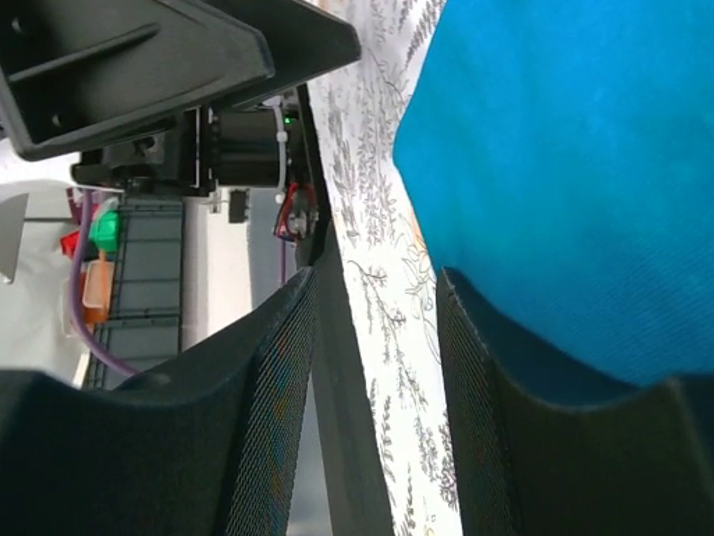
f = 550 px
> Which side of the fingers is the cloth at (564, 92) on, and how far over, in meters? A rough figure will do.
right 0.04 meters
